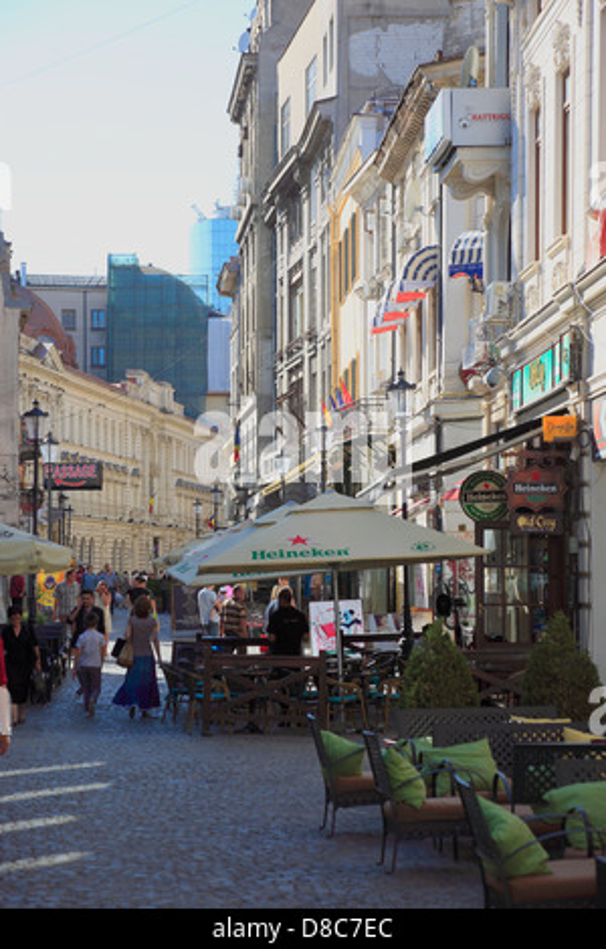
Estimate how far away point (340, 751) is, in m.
11.51
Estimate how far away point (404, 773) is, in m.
10.21
